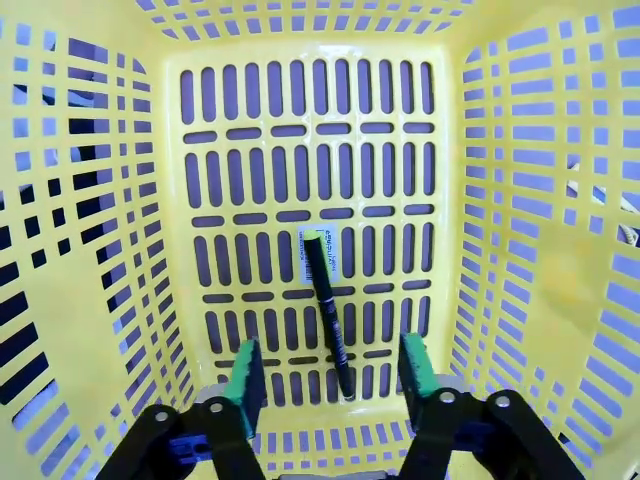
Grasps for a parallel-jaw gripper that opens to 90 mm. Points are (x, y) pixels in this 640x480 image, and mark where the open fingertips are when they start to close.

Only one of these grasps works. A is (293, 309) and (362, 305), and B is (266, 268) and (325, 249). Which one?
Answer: A

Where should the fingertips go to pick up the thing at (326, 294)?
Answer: [[300, 320], [356, 301]]

